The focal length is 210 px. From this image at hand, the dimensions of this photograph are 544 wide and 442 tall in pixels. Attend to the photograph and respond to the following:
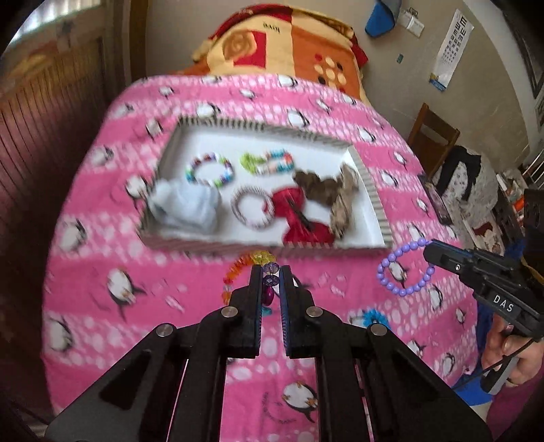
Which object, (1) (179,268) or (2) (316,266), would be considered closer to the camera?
(1) (179,268)

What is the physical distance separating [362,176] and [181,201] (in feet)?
0.98

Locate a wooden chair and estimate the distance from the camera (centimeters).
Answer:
(431, 136), 93.7 centimeters

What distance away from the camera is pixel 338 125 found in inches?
17.64

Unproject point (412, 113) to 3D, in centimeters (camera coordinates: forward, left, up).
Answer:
(84.1, -79.6, 60.4)

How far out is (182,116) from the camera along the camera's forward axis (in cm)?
29.9

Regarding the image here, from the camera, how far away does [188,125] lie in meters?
0.32

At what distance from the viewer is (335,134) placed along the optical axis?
436mm

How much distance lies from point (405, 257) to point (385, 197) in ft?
0.43

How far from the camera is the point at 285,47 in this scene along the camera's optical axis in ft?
1.49

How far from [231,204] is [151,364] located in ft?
0.76

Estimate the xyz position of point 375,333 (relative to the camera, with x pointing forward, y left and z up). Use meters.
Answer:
(0.063, -0.040, -0.041)

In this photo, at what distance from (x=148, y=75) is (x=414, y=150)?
4.377ft

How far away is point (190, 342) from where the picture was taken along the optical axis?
64 mm

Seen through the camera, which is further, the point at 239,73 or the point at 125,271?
the point at 239,73

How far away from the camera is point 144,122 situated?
306 mm

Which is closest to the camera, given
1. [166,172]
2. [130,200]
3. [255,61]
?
[130,200]

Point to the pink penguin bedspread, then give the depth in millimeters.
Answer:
(136, 305), 179 millimeters

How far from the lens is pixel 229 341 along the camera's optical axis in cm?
6.8

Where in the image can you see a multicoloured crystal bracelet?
[238, 269]
